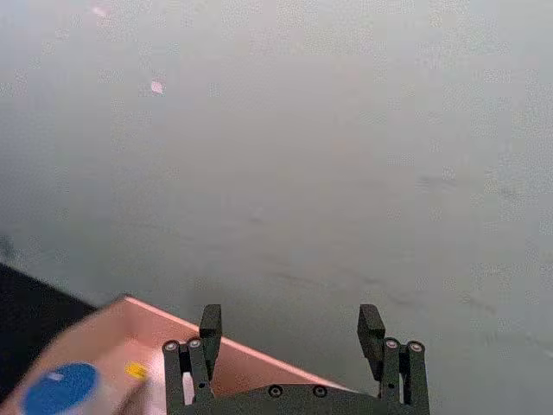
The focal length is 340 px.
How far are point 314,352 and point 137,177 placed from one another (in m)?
0.313

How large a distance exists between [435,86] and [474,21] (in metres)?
0.047

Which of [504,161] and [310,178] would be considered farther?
[310,178]

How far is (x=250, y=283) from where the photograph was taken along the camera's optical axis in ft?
1.346

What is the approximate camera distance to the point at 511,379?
0.296m

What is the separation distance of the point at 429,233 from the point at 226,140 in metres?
0.220

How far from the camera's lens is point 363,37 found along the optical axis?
0.273 meters

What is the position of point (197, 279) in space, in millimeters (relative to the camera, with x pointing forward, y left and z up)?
(453, 102, -96)

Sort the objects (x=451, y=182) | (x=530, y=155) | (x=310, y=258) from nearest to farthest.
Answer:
(x=530, y=155) → (x=451, y=182) → (x=310, y=258)

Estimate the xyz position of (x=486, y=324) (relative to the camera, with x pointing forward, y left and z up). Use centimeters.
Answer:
(29.3, -18.5, -10.2)

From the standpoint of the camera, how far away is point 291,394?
0.101m

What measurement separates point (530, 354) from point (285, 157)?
0.274 m

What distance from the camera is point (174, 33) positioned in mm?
356

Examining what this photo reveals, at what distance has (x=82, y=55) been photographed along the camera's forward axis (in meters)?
0.432

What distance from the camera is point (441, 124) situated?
0.265 metres

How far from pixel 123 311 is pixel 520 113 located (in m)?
0.417

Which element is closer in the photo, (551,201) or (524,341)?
(551,201)

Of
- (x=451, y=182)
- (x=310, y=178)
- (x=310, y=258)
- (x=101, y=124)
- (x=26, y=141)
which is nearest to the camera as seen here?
(x=451, y=182)

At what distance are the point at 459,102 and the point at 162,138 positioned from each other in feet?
1.030

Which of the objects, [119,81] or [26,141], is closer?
[119,81]

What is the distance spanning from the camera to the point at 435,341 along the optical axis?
0.320 m

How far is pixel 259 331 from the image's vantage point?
0.427 m

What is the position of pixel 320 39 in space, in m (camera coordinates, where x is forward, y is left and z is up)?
(0.289, -0.040, 0.144)
